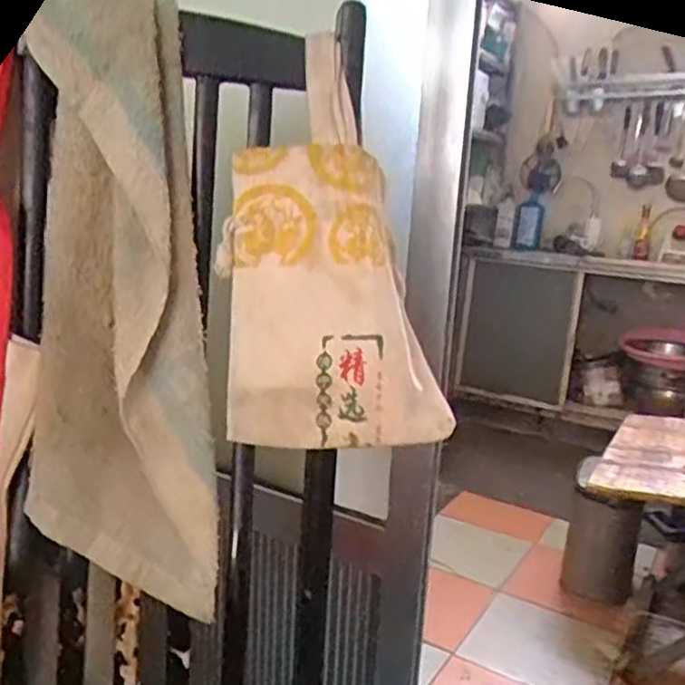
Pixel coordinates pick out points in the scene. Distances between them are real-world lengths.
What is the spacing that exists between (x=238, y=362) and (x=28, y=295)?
17.4cm

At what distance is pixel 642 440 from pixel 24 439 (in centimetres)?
146.9

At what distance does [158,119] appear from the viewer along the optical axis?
53.2 cm

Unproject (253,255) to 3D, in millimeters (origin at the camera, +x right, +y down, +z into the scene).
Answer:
(-72, -70, 571)

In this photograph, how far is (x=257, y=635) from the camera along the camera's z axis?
61.7cm

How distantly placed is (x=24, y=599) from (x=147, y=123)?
38.3 centimetres

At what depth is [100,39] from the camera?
529 mm

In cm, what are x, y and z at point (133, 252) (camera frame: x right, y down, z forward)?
(-15.7, -6.8, 53.5)

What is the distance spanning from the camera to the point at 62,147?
20.95 inches

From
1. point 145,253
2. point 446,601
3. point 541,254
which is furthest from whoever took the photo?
point 541,254

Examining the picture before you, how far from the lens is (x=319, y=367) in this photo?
0.573 metres

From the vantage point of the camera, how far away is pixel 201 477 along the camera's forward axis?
1.841 feet

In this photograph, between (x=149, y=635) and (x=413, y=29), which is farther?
(x=413, y=29)

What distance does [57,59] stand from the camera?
1.719 feet

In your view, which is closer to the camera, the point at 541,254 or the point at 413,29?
the point at 413,29

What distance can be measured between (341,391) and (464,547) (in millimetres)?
1518

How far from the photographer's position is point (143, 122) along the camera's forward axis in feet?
1.726

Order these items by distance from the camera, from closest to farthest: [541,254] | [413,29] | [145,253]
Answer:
[145,253], [413,29], [541,254]

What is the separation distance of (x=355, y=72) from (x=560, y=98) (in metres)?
2.252

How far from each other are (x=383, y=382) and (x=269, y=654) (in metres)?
0.266

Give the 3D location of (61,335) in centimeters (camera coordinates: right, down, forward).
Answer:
(-21.3, -0.5, 53.9)

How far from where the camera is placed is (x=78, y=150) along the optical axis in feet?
1.744

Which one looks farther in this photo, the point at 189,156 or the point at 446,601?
the point at 446,601
